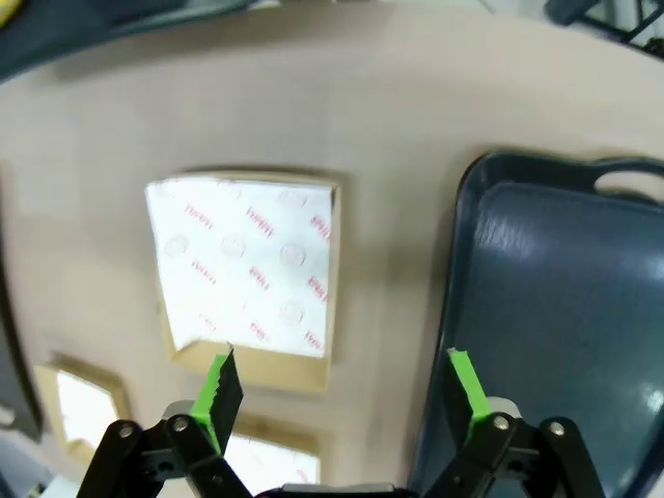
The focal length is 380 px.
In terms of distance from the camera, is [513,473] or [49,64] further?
[49,64]

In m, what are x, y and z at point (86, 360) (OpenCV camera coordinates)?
(-0.268, 0.111, 0.337)

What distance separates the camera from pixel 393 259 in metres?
0.257

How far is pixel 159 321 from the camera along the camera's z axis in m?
0.303

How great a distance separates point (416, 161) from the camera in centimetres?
23.8

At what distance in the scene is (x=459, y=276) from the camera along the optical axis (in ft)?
0.789

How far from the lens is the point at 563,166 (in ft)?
0.660

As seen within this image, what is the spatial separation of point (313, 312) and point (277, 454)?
15.1cm

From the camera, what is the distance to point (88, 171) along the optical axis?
11.09 inches

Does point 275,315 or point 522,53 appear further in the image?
point 275,315

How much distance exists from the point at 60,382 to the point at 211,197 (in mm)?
305

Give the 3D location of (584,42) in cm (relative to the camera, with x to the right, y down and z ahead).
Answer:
(18.1, -15.7, 19.5)

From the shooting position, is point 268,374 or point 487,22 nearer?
point 487,22

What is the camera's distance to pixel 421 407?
28.1cm

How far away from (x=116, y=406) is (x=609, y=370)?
46.3 cm

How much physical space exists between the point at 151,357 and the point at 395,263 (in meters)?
0.238

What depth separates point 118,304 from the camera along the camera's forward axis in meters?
0.308
